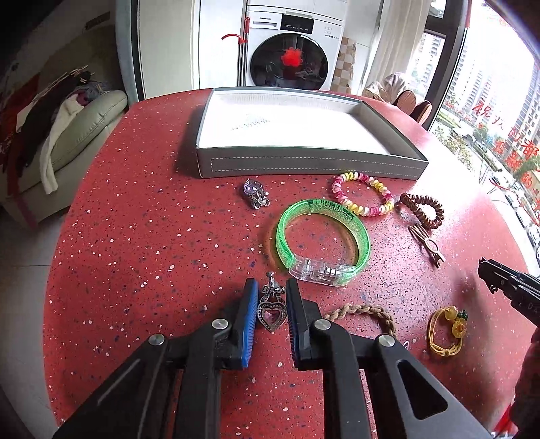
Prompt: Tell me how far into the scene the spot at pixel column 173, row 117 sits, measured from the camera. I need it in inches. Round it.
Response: 11 inches

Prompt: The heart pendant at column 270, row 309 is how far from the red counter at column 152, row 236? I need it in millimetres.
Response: 112 millimetres

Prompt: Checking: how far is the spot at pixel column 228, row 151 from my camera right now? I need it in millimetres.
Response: 173 millimetres

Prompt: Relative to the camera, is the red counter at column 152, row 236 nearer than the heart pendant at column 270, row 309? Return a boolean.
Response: false

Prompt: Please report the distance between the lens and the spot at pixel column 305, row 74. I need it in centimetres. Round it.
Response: 104 centimetres

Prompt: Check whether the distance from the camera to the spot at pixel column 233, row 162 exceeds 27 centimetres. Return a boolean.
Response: false

